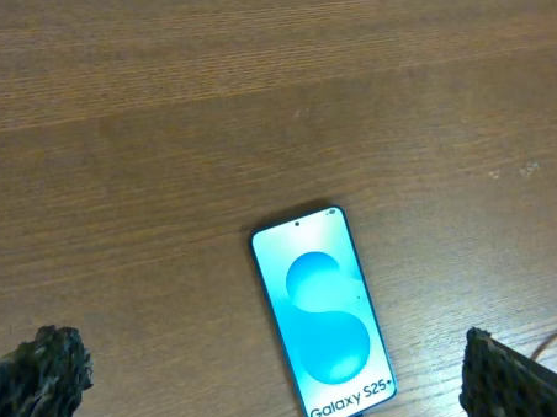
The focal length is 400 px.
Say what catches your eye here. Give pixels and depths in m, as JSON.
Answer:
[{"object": "phone", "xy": [324, 320], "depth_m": 0.296}]

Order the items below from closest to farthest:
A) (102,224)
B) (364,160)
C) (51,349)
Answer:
1. (51,349)
2. (102,224)
3. (364,160)

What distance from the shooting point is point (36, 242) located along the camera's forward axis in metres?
0.26

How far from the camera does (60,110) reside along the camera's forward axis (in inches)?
10.56

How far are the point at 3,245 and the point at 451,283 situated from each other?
13.15 inches

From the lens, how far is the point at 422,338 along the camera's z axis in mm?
325

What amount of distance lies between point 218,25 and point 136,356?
0.799 feet

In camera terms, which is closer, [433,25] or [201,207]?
[201,207]

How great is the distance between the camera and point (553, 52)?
364mm

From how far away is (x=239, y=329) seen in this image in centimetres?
29.1

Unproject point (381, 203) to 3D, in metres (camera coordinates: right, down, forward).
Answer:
(0.082, -0.004, 0.320)

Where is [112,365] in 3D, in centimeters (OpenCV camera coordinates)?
(-11.3, 10.7, 27.1)

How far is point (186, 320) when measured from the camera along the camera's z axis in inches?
11.13

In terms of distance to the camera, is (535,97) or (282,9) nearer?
(282,9)

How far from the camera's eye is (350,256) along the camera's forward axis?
0.30 metres

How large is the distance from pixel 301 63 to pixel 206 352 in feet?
0.74

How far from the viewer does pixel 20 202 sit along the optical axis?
261 millimetres

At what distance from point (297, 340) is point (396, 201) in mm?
134
